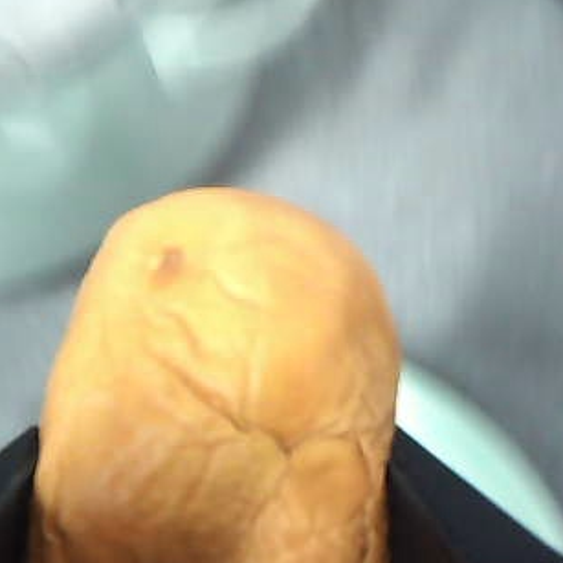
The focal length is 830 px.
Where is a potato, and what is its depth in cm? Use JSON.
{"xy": [209, 530], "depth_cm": 9.7}
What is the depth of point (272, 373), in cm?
10.2
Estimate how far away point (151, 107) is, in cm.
26.9
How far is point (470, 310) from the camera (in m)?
0.325
